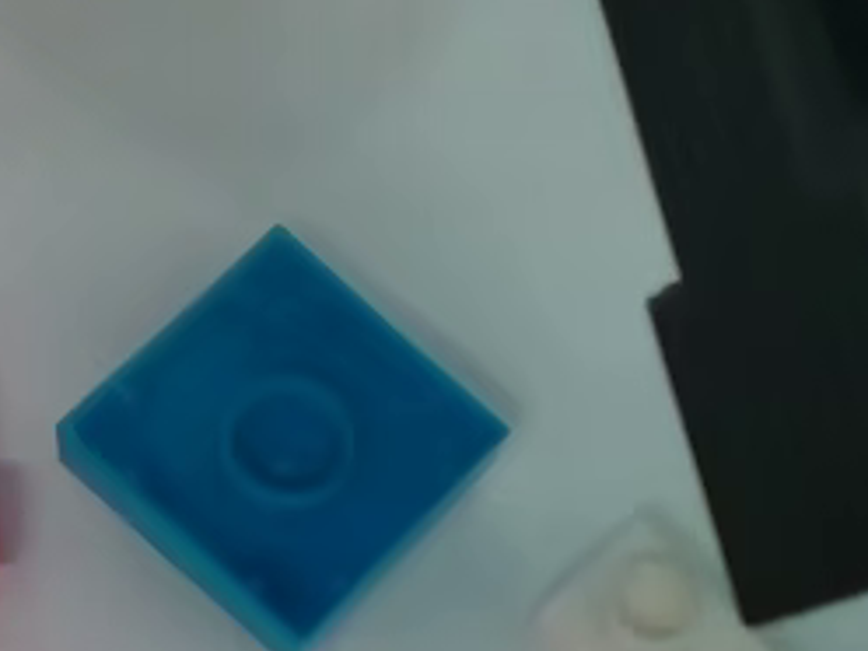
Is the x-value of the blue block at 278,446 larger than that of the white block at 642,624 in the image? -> No
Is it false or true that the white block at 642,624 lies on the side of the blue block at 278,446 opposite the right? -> False
